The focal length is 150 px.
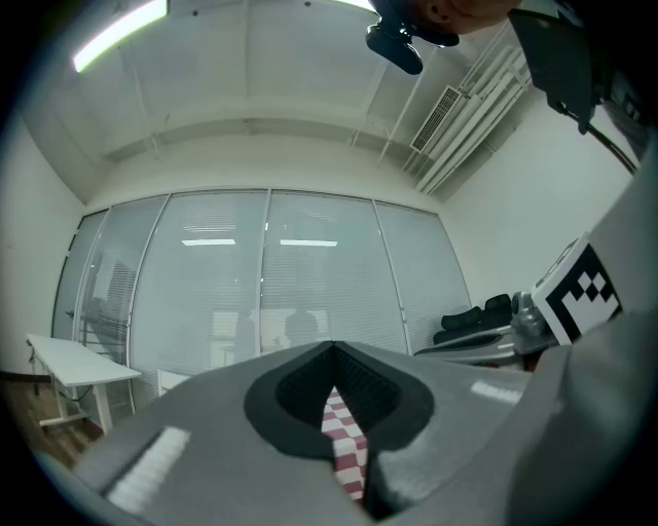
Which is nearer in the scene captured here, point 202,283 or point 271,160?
point 202,283

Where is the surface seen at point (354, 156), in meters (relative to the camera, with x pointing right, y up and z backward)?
(0.317, 1.446, -1.840)

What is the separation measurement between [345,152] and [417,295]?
196.4cm

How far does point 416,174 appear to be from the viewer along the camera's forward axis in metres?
2.088

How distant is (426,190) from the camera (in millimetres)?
1878

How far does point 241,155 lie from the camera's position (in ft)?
4.638

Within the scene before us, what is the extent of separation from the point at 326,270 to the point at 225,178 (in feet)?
4.423

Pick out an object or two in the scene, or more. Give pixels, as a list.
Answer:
- vent grille [444, 104]

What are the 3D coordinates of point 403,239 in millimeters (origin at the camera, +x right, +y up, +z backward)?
(720, 234, -1443)

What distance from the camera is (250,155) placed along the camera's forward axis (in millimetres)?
1437

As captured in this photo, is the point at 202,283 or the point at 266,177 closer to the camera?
the point at 202,283

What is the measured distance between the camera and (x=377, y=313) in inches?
42.59

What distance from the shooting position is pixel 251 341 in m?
0.817

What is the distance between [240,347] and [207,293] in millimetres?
413

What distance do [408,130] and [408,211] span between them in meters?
1.141

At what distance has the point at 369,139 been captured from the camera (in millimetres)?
1859

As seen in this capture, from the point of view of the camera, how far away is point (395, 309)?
1126 mm
